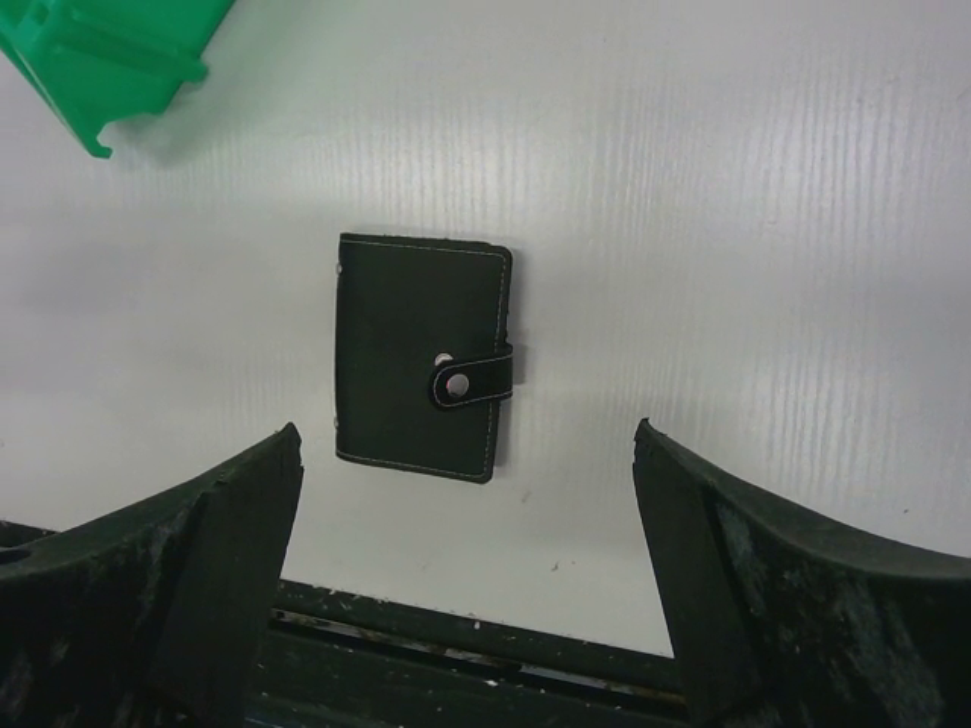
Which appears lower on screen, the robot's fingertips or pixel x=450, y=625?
Pixel x=450, y=625 is lower in the camera image.
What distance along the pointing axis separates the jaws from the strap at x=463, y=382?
0.070 meters from the fingertips.
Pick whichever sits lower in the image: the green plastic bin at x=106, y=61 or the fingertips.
In the image, the fingertips appear lower than the green plastic bin at x=106, y=61.
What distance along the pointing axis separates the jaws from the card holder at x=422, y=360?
0.091 meters from the fingertips.
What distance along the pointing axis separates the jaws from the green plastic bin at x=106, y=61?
0.163 meters from the fingertips.
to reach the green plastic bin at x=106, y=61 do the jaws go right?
No.
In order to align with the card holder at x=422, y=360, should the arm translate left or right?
From what I can see, left.
